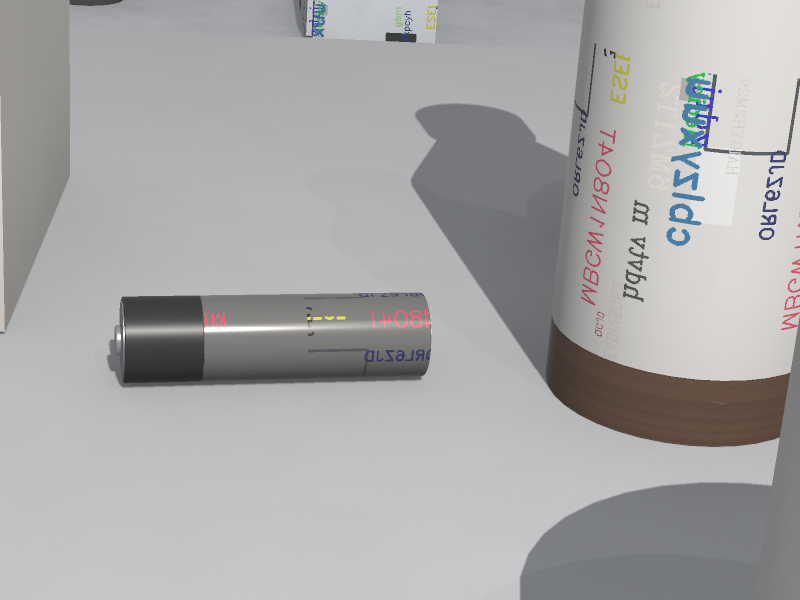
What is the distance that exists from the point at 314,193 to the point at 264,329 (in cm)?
13.4

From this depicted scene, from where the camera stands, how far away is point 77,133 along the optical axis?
1.747 feet

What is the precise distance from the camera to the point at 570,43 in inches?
52.09

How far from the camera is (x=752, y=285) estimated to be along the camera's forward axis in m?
0.347

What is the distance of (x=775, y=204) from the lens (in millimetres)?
341

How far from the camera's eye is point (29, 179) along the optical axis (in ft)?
1.362

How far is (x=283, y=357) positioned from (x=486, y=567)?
3.09 inches

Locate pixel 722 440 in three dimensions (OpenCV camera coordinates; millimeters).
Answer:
(66, 29, 360)

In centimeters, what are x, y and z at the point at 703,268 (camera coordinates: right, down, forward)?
(6.0, -0.6, 34.5)

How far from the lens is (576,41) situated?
1331 mm

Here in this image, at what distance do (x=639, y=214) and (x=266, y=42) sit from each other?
0.333m

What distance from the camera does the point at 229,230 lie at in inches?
18.16

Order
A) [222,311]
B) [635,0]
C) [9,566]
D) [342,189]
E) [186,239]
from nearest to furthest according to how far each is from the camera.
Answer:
[9,566] < [635,0] < [222,311] < [186,239] < [342,189]

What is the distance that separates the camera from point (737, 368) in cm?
35.4

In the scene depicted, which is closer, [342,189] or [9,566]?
[9,566]

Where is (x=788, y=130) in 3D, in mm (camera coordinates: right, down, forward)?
(75, -33, 336)

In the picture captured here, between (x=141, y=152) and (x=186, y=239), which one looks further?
(x=141, y=152)

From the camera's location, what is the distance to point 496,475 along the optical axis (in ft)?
1.121

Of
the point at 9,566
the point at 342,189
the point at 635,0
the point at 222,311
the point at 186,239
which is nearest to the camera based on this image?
the point at 9,566

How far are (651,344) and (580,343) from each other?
1.8cm

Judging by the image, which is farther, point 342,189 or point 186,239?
point 342,189

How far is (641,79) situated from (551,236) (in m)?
0.138
